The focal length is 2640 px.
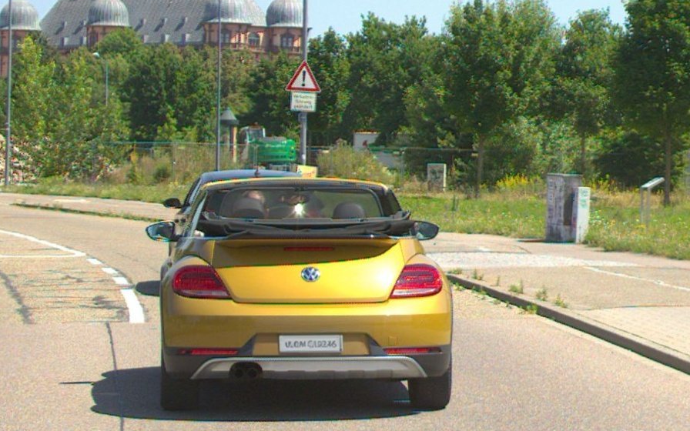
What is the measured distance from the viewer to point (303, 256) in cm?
1546

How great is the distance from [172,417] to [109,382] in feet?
8.24

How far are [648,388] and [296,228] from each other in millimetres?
3111

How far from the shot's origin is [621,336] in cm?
2286

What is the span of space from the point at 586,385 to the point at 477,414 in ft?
8.75

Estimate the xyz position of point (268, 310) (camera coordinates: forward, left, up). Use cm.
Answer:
(1519, 44, -54)

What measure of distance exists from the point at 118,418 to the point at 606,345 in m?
6.87

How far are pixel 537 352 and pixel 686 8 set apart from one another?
2311 inches

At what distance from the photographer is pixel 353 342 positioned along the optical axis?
49.5 feet

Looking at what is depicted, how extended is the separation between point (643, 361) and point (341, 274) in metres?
5.49

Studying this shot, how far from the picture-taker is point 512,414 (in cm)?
1630

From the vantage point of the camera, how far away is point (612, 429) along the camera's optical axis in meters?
15.5

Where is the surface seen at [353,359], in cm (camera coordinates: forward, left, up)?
(1499, -4, -81)

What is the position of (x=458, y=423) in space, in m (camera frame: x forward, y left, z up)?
(15.75, -0.68, -1.23)

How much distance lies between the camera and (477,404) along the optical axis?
15.7m

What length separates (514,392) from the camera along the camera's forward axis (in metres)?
17.7

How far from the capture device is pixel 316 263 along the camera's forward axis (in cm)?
1535

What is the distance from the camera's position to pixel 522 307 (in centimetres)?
2747
